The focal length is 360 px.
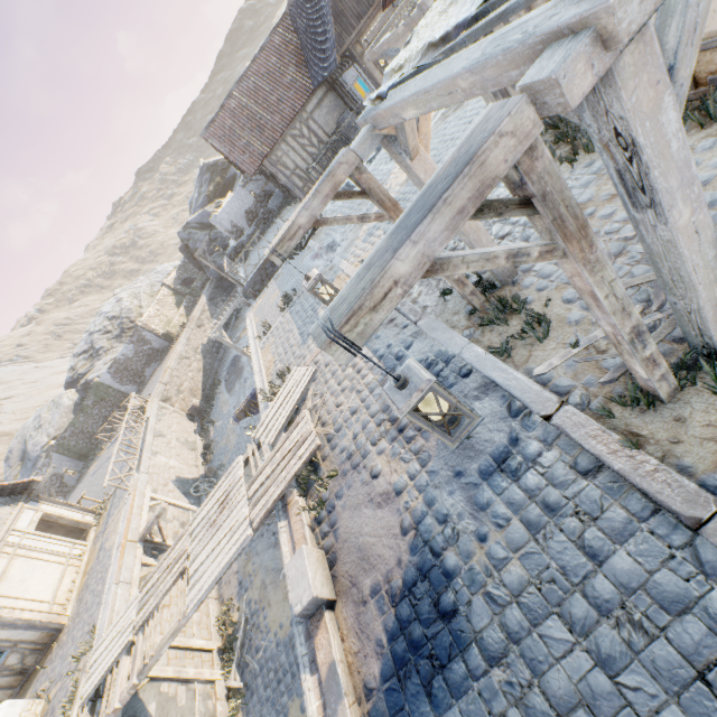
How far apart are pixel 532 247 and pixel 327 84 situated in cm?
2131

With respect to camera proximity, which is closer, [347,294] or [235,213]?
[347,294]

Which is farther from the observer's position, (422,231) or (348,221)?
(348,221)

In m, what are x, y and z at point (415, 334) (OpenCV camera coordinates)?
(1.02, -0.43, 6.44)

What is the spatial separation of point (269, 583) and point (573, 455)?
10654 mm

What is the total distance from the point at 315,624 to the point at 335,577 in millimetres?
571

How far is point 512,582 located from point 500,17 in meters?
4.50

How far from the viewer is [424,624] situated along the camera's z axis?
147 inches

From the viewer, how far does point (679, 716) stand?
230cm

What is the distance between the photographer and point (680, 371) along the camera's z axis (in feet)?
10.6

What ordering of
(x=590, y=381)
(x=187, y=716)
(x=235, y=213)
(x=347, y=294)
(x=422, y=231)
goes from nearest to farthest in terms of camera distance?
(x=422, y=231) < (x=347, y=294) < (x=590, y=381) < (x=187, y=716) < (x=235, y=213)

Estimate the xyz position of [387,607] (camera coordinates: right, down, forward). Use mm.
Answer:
(329, 2874, 4133)

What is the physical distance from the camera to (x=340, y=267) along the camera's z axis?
10797 mm

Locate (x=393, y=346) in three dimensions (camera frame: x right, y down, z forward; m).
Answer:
(0.66, -0.22, 6.72)

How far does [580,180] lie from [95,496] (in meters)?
26.3

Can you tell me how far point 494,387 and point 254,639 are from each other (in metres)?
10.5

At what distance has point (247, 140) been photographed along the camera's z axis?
752 inches

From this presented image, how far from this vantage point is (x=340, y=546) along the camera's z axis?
5141 mm

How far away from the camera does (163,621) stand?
10.6m

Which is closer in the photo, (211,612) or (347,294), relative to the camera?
(347,294)

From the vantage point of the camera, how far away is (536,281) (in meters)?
5.02

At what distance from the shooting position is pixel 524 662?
118 inches

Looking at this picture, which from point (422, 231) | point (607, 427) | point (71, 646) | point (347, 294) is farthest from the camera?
point (71, 646)
